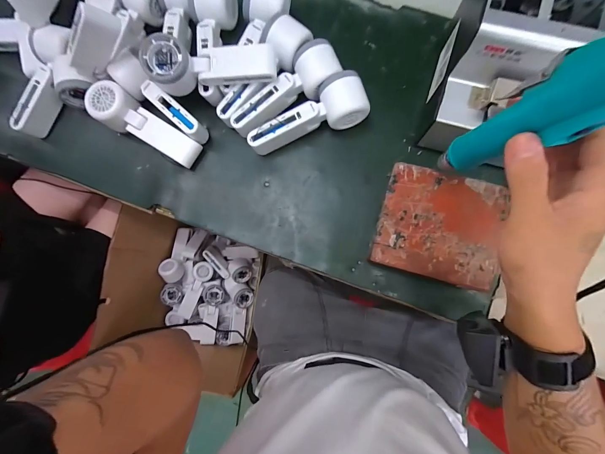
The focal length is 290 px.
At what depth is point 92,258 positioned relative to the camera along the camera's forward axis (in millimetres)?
724

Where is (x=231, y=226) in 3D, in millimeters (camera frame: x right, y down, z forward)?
(-106, 0, 426)

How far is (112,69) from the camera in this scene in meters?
0.399

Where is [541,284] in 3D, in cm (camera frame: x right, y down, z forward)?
(17.8, 4.3, 21.3)

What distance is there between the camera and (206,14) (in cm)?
39.9

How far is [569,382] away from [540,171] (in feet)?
0.571

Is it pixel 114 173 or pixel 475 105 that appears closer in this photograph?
pixel 475 105

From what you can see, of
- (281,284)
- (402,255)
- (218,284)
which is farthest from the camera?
(218,284)

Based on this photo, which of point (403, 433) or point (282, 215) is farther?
point (282, 215)

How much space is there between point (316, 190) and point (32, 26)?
454 mm

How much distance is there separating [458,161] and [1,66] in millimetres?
711

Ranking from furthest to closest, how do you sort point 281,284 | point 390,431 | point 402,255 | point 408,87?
point 281,284, point 408,87, point 402,255, point 390,431

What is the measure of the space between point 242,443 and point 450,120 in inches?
15.74

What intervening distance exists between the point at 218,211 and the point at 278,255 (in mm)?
111

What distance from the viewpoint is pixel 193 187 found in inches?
16.78

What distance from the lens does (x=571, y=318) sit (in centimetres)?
22.7

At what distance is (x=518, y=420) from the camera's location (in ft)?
0.914

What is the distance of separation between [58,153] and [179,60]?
0.871 ft

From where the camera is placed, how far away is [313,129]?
0.408m

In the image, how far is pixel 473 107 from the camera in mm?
319

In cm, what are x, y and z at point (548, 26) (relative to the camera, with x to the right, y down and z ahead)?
(22.6, -18.4, 26.3)

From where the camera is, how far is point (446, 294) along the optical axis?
1.252 ft
